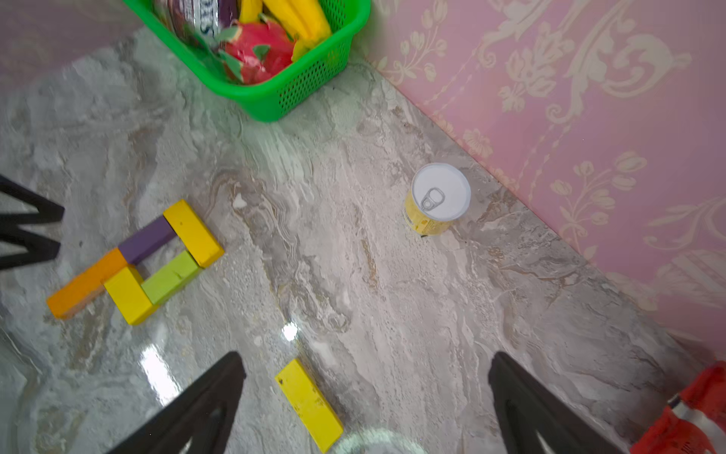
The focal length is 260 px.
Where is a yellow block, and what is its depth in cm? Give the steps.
Location: (311, 405)
Endpoints: (297, 413), (323, 397)
Apparent size = sqrt((323 - 297)^2 + (413 - 397)^2) = 31 px
Real size ≈ 3.2 cm
Distance from the camera = focal length * real size / apparent size = 260 * 3.2 / 31 = 26.8 cm
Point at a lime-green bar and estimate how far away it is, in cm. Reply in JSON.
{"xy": [167, 281], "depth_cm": 31.0}
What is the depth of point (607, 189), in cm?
28.8
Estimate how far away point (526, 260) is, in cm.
35.9
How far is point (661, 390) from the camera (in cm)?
31.5
